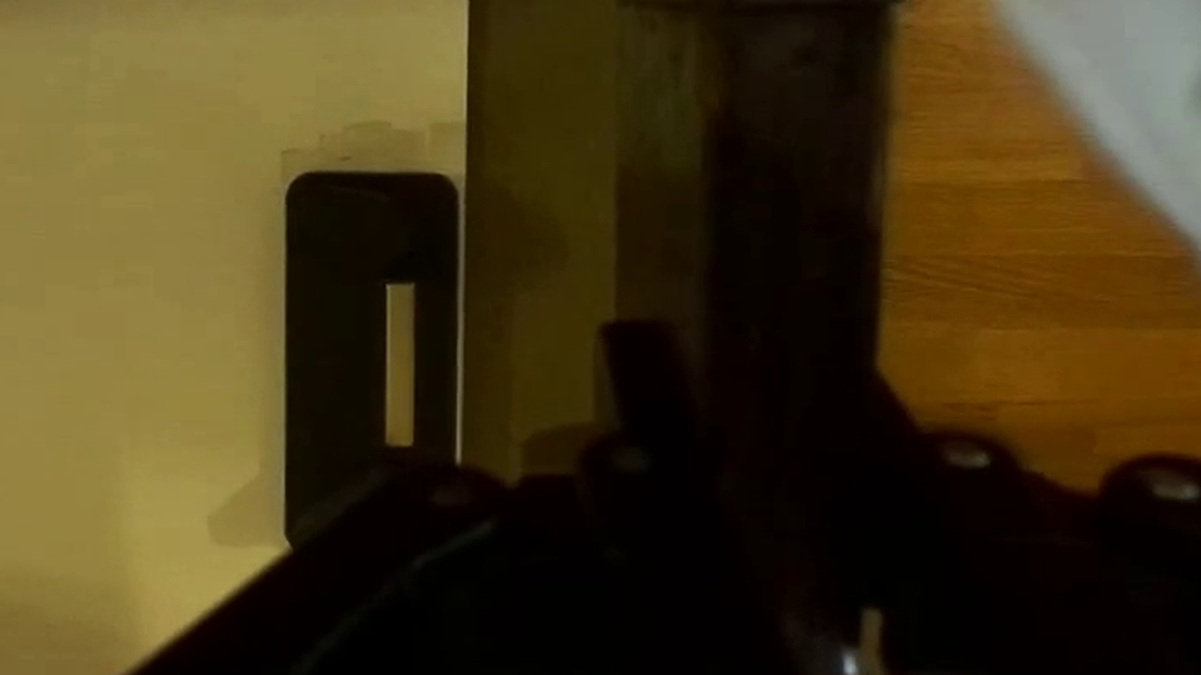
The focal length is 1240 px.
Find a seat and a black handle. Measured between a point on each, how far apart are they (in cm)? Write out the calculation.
Seat: pixel (540, 75), depth ~ 44.2 cm
Black handle: pixel (334, 345), depth ~ 42.9 cm
Gap across the image ~ 11.9 cm
Depth gap = 44.2 - 42.9 = 1.3 cm
Straight-line distance = sqrt(gap across the image**2 + depth gap**2) = sqrt(11.9**2 + 1.3**2) = 12.0 cm
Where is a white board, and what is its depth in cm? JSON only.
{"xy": [100, 311], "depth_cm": 44.0}
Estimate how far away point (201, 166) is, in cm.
43.6
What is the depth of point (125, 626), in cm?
45.2
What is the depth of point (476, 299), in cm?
44.5
